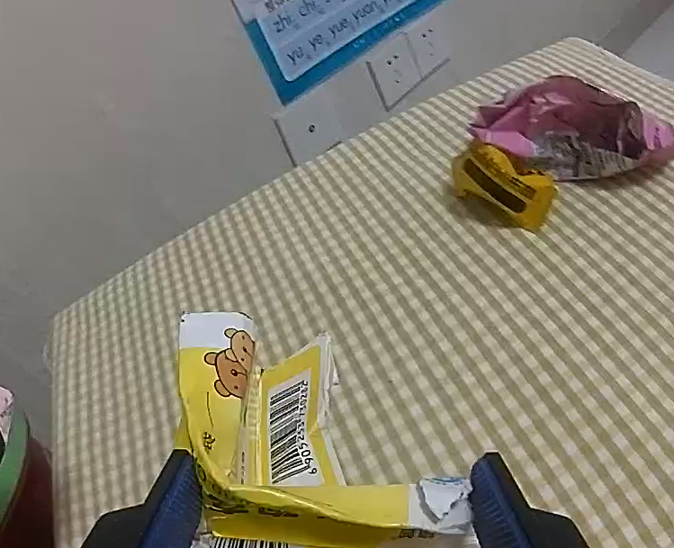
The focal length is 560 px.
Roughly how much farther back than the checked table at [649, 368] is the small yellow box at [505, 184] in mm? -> 81
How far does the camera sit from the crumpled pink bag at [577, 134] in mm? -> 319
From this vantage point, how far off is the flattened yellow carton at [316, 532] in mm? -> 107
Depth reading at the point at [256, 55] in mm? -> 647
